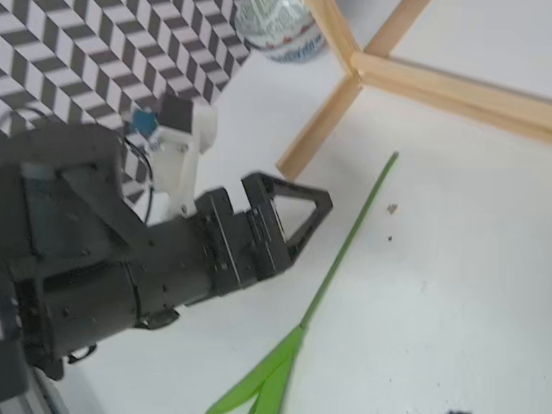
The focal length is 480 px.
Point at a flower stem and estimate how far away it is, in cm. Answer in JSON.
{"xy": [304, 324], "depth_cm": 40.3}
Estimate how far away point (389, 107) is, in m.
0.493
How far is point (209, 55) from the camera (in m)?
0.670
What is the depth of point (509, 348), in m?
0.327
